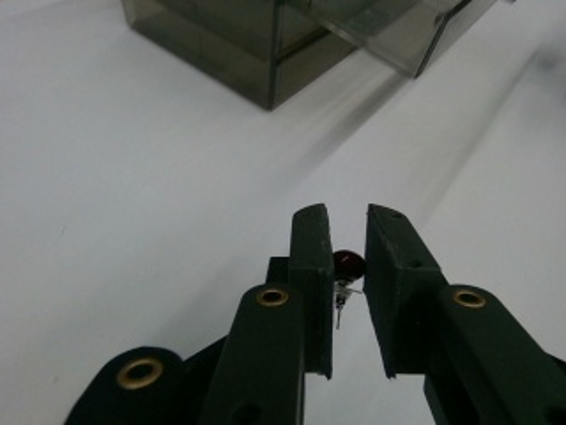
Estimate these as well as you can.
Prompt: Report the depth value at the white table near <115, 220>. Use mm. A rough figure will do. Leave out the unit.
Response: 193

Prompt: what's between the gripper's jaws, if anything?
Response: a small dark reddish thing with a thin metal pin

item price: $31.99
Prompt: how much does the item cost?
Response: $31.99

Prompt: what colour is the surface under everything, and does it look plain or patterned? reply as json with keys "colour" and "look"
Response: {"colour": "white", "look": "plain"}

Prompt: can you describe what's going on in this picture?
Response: a dark gripper with brass-coloured rings at its joints reaches in from the bottom, with a little round-topped item between its two jaws. behind it, at the top, there's a see-through smoky plastic container with what looks like a drawer or compartment sticking out. everything is over a plain, pale surface with soft shadows.

